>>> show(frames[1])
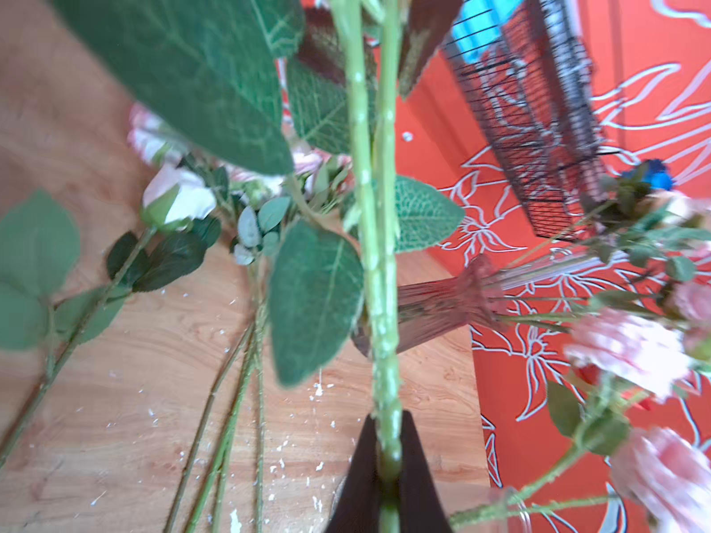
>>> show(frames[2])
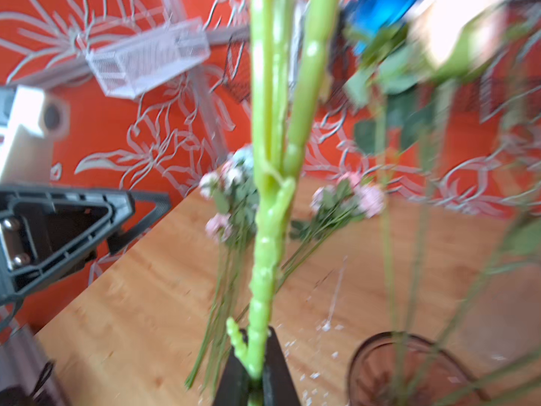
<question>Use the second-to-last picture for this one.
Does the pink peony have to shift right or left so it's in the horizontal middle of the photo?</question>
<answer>left</answer>
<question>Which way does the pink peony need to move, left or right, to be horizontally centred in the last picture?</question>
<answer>left</answer>
